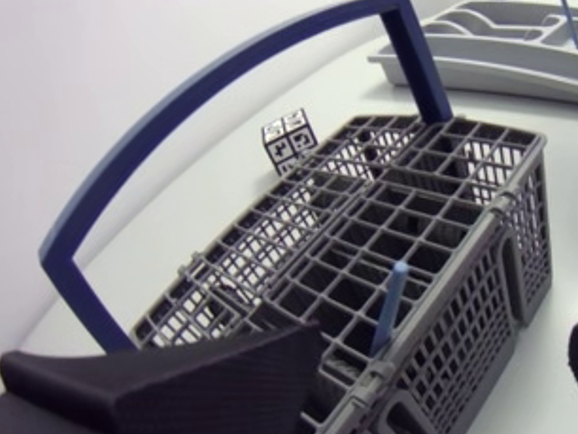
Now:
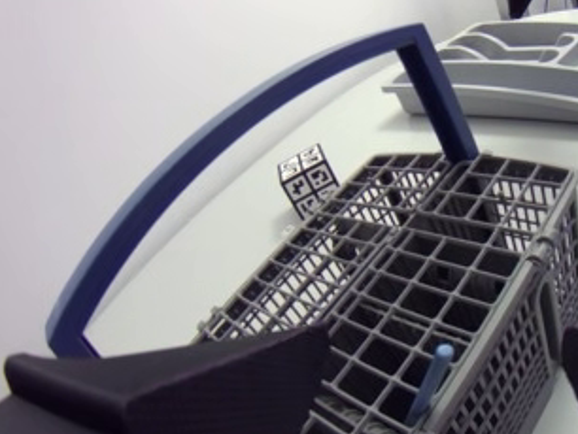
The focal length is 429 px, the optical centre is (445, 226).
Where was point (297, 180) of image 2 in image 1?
[280, 142]
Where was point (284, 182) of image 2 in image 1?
[267, 143]
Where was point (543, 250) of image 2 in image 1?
[505, 203]
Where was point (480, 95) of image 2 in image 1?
[462, 68]
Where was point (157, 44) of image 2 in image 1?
[150, 6]
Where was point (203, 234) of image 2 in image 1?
[184, 195]
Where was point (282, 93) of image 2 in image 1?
[270, 45]
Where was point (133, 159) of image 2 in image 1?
[119, 119]
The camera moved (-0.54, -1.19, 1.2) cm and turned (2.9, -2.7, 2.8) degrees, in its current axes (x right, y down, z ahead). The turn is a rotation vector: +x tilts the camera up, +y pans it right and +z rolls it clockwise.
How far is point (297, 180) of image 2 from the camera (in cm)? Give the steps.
Same point in image 1: (280, 142)
Lens distortion: too large to triangulate
Estimated depth ≈ 46.3 cm
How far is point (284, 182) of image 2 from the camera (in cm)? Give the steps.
Same point in image 1: (267, 143)
Lens distortion: too large to triangulate
Estimated depth ≈ 45.8 cm
